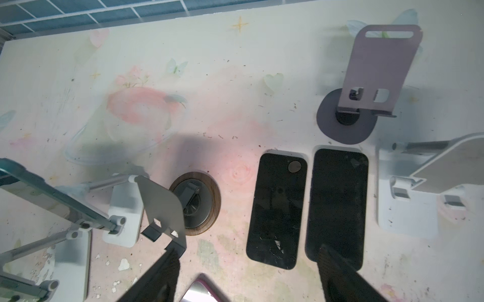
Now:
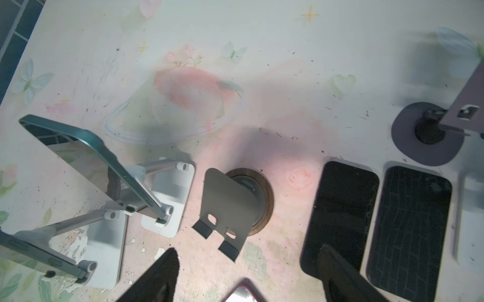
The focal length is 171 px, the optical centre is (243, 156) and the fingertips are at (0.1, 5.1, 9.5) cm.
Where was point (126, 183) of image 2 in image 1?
[59, 200]
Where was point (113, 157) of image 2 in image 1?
[36, 178]
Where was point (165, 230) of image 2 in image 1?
[124, 241]
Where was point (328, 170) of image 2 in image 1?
[263, 162]
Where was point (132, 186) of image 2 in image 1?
[68, 202]
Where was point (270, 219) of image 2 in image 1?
[218, 215]
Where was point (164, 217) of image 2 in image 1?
[116, 228]
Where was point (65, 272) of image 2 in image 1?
[25, 293]
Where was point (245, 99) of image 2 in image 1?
[189, 108]
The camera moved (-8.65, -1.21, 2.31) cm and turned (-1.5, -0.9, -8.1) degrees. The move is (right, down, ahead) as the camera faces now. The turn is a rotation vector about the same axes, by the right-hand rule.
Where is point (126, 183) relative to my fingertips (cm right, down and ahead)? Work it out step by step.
In image 1: (59, 200)
Lens distortion: small
Corrected for the turn = (59, 200) rotated by (1.5, 0.9, 8.1) degrees = (62, 169)
Disparity in x = 62 - 126 = -64 px
Pixels from centre = 62 - 243 = -181 px
Depth = (focal length * move right - pixels from centre * move ahead) / disparity = (171 * (-8.65) - (-181) * 2.31) / (-64) = (-1479.15 - (-418.11)) / (-64) = -1061.04 / (-64) = 16.6 cm
Right of the camera = (x - centre x) * depth / focal length = (126 - 243) * 16.6 / 171 = -11.4 cm
Down from the camera = (y - centre y) * depth / focal length = (183 - 156) * 16.6 / 171 = 2.6 cm
Offset = (right, down, depth) - fingertips = (-11.4, 2.6, 16.6) - (0.1, 5.1, 9.5) = (-11.5, -2.5, 7.1) cm
Would the fingertips close on that exact spot? no
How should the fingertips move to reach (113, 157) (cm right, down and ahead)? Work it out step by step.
In image 1: (36, 178)
Lens distortion: small
Corrected for the turn = (36, 178) rotated by (1.5, 0.9, 8.1) degrees = (42, 145)
Disparity in x = 42 - 113 = -71 px
Pixels from centre = 42 - 243 = -201 px
Depth = (focal length * move right - pixels from centre * move ahead) / disparity = (171 * (-8.65) - (-201) * 2.31) / (-71) = (-1479.15 - (-464.31)) / (-71) = -1014.84 / (-71) = 14.3 cm
Right of the camera = (x - centre x) * depth / focal length = (113 - 243) * 14.3 / 171 = -10.9 cm
Down from the camera = (y - centre y) * depth / focal length = (157 - 156) * 14.3 / 171 = 0.1 cm
Offset = (right, down, depth) - fingertips = (-10.9, 0.1, 14.3) - (0.1, 5.1, 9.5) = (-11.0, -5.0, 4.8) cm
Would the fingertips close on that exact spot? no
